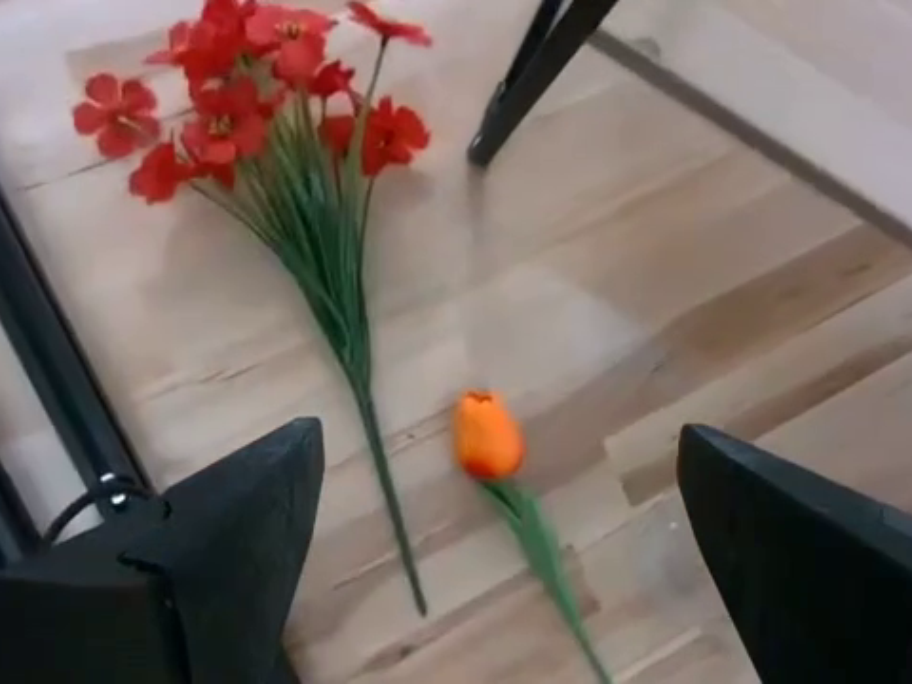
### Moving forward 9.3 centimeters along where it's aimed, does the hand stay short of the orange bloom at (491,445)? (yes/no)
Yes.

### Is the arm lined up on the orange bloom at (491,445), give or take 4.2 centimeters? (yes/no)
No.

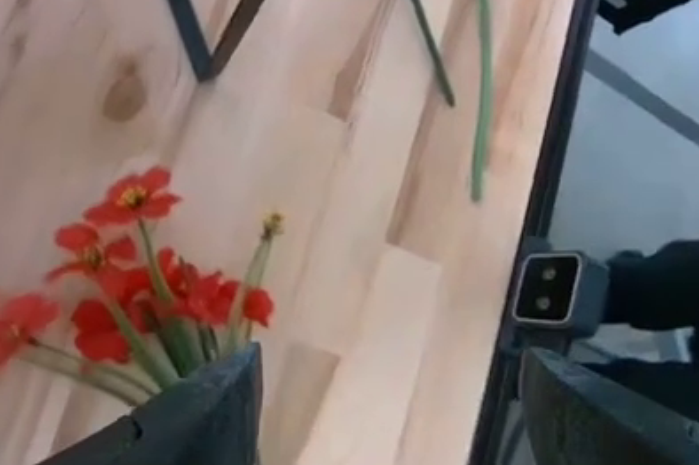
### Moving forward 8 centimeters along where it's aimed, does the hand stay short of the orange flower at (137,199)? (yes/no)
Yes.

### Is the arm lined up on the orange flower at (137,199), give or take 4.1 centimeters? (yes/no)
No.

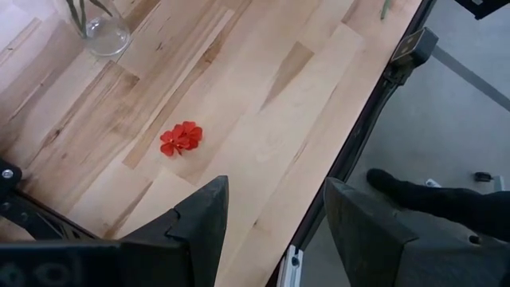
### Moving forward 13 centimeters along where it's aimed, does the hand stay short of the vase? (yes/no)
Yes.

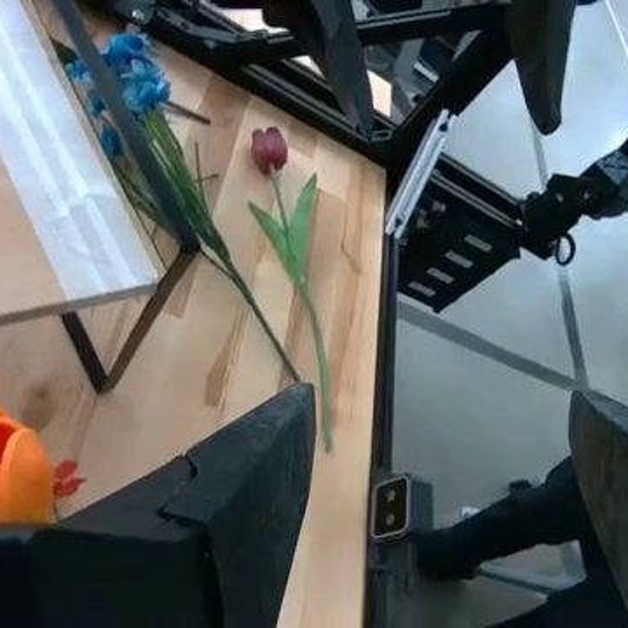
### Moving forward 70 centimeters along where it's aimed, does the hand stay short of the stem at (304,290)? (yes/no)
No.

